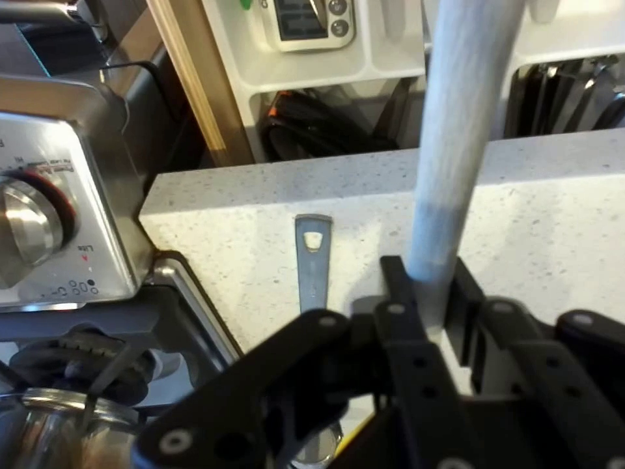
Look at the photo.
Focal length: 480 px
So how far is the handle at pixel (461,118) from the spot at (547,186) (centimetres)? -> 15.1 centimeters
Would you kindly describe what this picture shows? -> A black gripper with a pale rod between its jaws is seen over a speckled white kitchen counter, beside a stainless steel stove and an open drawer of utensils.
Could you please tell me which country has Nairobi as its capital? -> Nairobi is the capital of Kenya.
Is the spot at (170,240) set back farther from the camera than the handle at pixel (461,118)? Write 1 for yes and 0 for no. -> 1
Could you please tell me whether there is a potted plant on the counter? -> No, there isn't.
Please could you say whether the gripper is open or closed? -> The gripper looks closed around a pale, rod-like object.
